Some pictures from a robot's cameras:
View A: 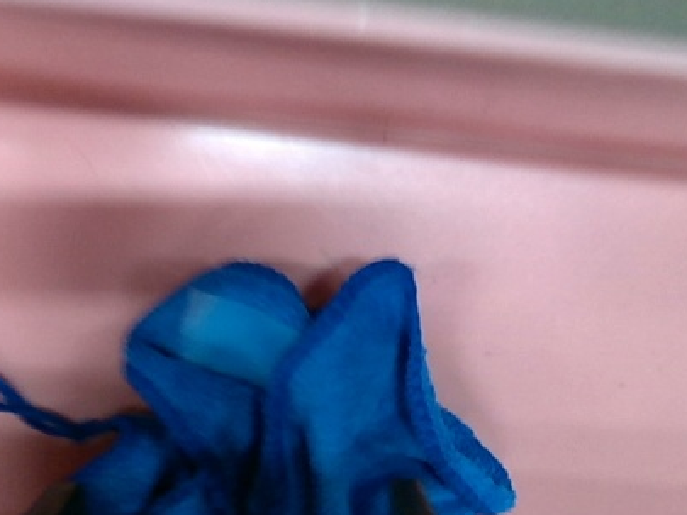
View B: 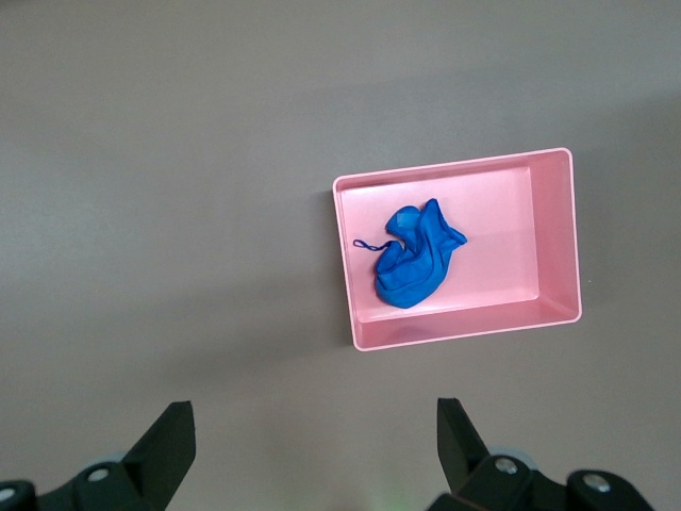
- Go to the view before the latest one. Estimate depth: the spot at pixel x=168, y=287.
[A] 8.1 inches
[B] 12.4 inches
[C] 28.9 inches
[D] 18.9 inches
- A
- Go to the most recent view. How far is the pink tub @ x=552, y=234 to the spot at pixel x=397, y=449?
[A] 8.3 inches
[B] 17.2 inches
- B
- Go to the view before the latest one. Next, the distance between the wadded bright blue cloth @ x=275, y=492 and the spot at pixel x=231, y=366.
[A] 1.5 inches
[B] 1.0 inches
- A
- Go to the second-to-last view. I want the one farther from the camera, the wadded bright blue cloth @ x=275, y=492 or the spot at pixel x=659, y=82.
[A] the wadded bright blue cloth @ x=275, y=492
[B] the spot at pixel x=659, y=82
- A
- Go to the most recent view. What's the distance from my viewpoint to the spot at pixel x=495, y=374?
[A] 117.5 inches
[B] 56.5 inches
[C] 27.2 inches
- C
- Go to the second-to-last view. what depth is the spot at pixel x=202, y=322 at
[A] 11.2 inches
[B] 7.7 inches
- B
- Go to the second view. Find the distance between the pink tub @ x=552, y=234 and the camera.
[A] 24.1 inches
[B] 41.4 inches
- A
